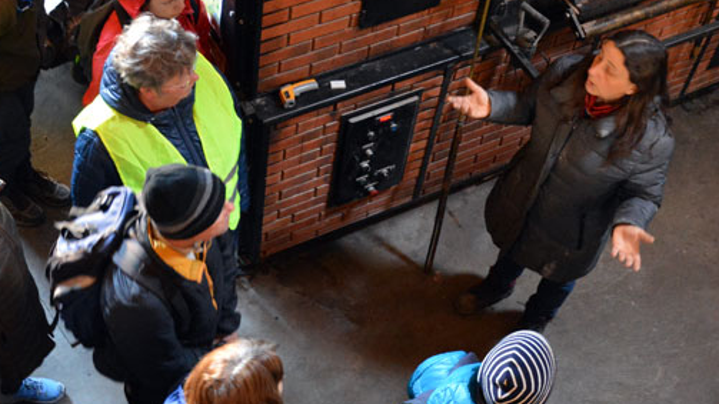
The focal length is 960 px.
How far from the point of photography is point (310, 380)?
4.66 metres

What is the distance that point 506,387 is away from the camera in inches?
115

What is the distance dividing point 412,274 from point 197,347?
1.78 m

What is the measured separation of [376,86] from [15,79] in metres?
1.67

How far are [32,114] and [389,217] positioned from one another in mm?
2144

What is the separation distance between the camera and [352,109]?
461 cm

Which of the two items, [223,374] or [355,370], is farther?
[355,370]

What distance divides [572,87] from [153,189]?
188 cm

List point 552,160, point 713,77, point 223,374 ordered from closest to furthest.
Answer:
point 223,374 → point 552,160 → point 713,77

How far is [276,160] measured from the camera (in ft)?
15.0

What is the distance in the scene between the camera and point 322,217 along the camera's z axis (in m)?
5.10

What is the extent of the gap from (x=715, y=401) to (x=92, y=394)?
9.95 ft

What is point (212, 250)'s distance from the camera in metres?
3.50

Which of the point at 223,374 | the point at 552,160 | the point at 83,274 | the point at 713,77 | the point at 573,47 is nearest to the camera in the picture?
the point at 223,374

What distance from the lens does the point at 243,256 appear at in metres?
4.98

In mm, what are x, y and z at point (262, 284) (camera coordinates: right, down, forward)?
(-511, 433, 5015)

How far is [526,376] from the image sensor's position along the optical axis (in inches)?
115

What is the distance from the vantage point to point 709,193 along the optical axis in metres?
5.71

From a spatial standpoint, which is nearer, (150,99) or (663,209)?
(150,99)

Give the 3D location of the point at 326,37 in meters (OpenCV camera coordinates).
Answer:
(-0.15, -0.74, 4.31)

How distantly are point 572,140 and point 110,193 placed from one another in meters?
1.88

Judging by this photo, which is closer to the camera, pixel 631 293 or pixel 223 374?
pixel 223 374

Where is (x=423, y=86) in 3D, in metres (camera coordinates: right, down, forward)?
(0.31, -0.57, 4.75)
